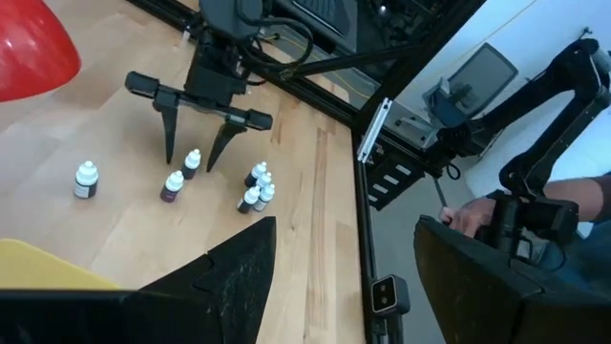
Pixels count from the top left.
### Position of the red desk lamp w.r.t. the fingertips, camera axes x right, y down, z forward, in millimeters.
(-175, -92, 78)

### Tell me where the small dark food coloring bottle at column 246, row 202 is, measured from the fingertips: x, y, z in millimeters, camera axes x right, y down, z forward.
(-91, 16, 297)

